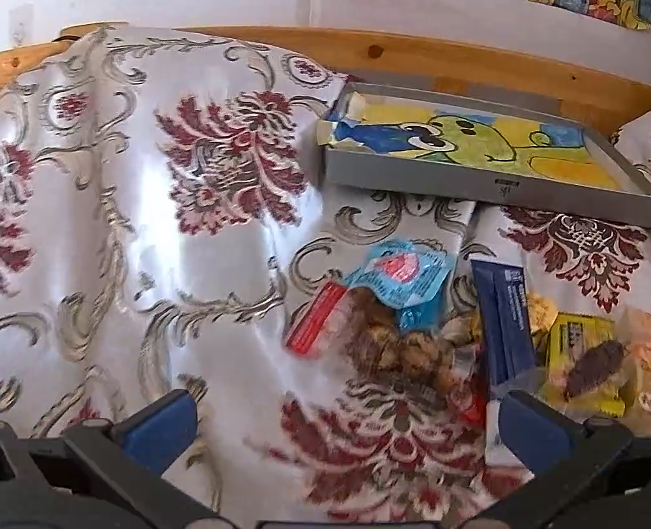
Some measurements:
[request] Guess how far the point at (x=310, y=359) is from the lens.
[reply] The point at (x=310, y=359) sits about 31.2 centimetres away.
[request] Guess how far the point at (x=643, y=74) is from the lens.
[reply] The point at (x=643, y=74) sits about 59.6 centimetres away.
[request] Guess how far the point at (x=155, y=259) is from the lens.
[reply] The point at (x=155, y=259) sits about 30.8 centimetres away.
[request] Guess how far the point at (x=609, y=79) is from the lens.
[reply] The point at (x=609, y=79) sits about 55.2 centimetres away.
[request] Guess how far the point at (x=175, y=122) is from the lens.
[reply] The point at (x=175, y=122) sits about 40.4 centimetres away.
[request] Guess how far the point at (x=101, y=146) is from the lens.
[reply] The point at (x=101, y=146) sits about 34.9 centimetres away.
